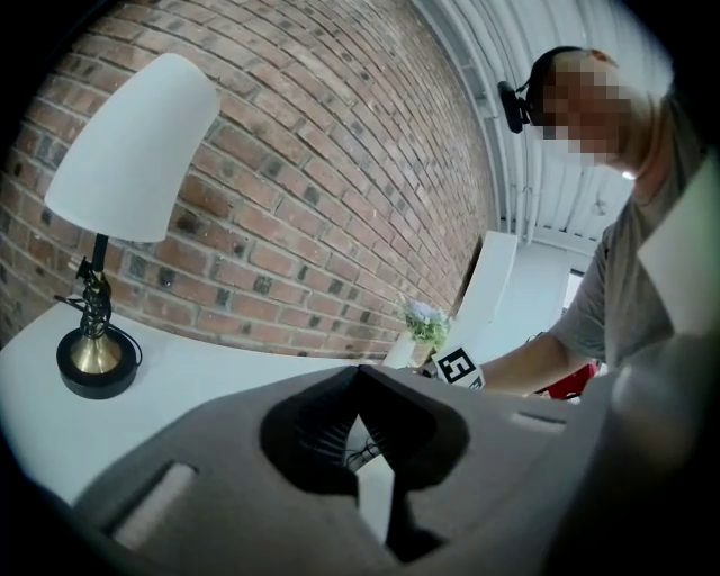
Quick sanity check: the surface at <336, 300> more than 10 inches out from the camera?
(A) Yes
(B) No
-> A
Of the surface at <347, 273> and the surface at <272, 299>, which one is farther from the camera?
(A) the surface at <347, 273>
(B) the surface at <272, 299>
-> A
the surface at <344, 207> or the surface at <492, 233> nearer to camera
(A) the surface at <344, 207>
(B) the surface at <492, 233>
-> A
What distance separates the surface at <349, 161> from the camera?
(A) 15.3 inches
(B) 26.6 inches
-> A
What is the distance between the camera and the surface at <480, 244>?
(A) 55.6 inches
(B) 38.0 inches
(C) 81.2 inches
(D) 26.0 inches
-> A
Distance from the surface at <349, 161> to the surface at <492, 233>?
(A) 87.6 inches
(B) 56.8 inches
(C) 36.8 inches
(D) 23.9 inches
-> B
